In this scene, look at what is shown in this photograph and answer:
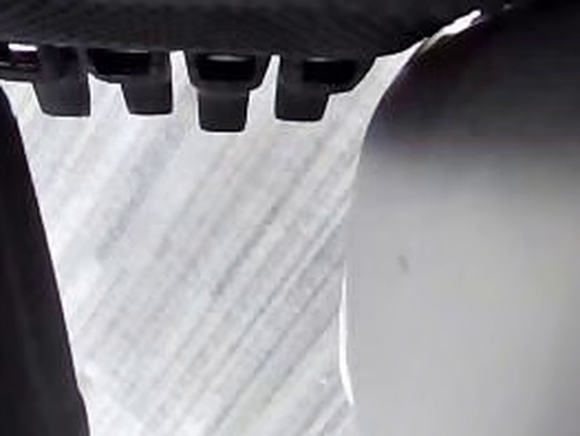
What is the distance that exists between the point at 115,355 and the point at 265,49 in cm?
58.6

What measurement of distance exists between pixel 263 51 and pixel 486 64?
1.20 inches

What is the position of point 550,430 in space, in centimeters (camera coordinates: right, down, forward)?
(2.7, 2.2, 7.5)

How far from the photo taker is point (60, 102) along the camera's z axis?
0.434 feet

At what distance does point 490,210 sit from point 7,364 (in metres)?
0.057

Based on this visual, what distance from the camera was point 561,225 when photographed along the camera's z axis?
0.074 metres

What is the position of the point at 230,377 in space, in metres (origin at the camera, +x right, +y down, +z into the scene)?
(-0.059, 0.153, 0.662)

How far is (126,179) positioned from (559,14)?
51.8 centimetres

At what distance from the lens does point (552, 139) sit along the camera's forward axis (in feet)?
0.253

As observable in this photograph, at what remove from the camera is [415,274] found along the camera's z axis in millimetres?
95

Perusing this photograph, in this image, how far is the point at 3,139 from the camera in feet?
0.215

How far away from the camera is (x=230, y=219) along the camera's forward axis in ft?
1.967

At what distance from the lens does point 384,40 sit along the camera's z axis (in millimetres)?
93

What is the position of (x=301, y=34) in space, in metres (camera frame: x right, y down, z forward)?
(0.001, -0.024, 0.084)

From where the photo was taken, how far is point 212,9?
7.2 cm

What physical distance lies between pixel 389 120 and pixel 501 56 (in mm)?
23

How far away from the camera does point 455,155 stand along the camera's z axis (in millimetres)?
89
